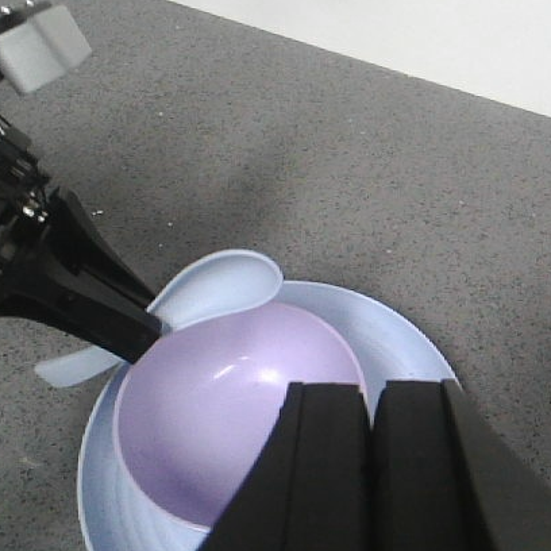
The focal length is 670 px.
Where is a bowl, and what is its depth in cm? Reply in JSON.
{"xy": [199, 401], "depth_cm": 39.7}
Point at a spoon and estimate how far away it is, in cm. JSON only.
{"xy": [228, 281], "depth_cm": 35.4}
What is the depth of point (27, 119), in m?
0.57
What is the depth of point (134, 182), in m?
0.54
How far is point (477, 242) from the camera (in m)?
0.53
